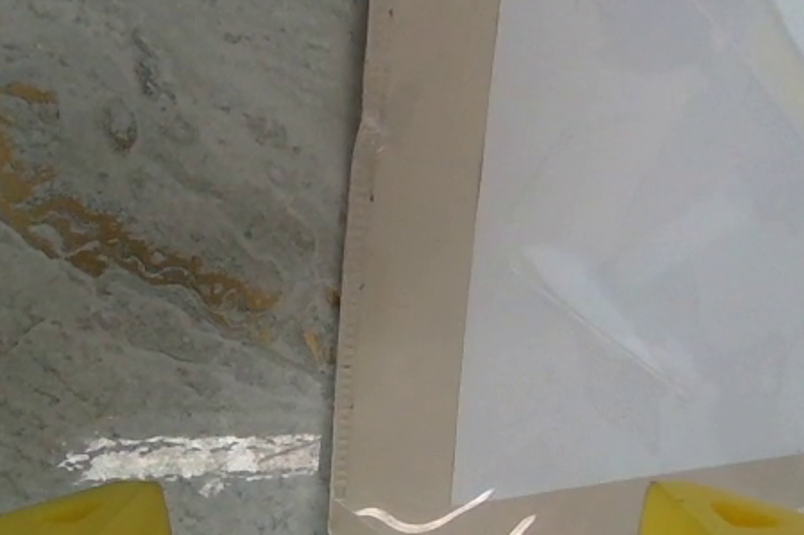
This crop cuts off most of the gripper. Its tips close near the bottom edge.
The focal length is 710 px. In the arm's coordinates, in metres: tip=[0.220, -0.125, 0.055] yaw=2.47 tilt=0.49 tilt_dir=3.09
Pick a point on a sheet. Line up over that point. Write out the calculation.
Sheet: at (672, 185)
Where the gripper would land: (311, 406)
Offset right in the picture ≈ 0.084 m
Offset up in the picture ≈ 0.040 m
Picture right, in the arm's axes = (cos(yaw), sin(yaw)) = (cos(2.47), sin(2.47)) = (-0.783, 0.622)
Picture up, in the arm's axes = (-sin(yaw), cos(yaw)) = (-0.622, -0.783)
Move = offset right * picture right + offset up * picture up = 0.084 * (-0.783, 0.622) + 0.040 * (-0.622, -0.783) = (-0.091, 0.021) m
New position = tip + move = (0.220, -0.125) + (-0.091, 0.021) = (0.129, -0.104) m
Length of the move = sqrt((-0.091)^2 + 0.021^2) = 0.093 m
Lined up before moving (within 0.02 m)? 0.093 >= 0.02, so no
